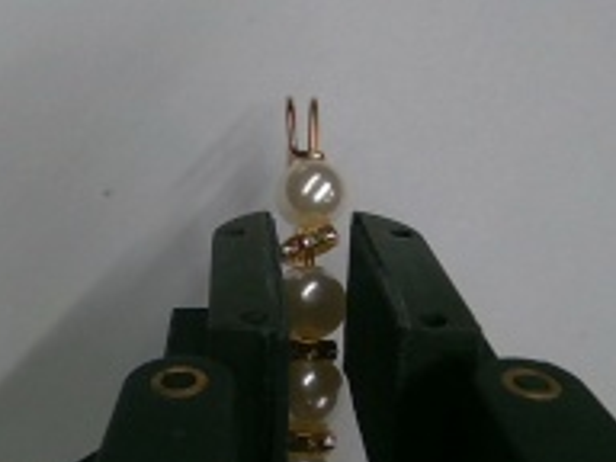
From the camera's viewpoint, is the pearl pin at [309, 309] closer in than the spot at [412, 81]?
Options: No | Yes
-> Yes
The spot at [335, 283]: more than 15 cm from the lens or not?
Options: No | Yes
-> No
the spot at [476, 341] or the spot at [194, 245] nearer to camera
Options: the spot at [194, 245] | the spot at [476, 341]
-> the spot at [476, 341]
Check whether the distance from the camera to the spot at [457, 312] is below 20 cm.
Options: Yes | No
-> Yes
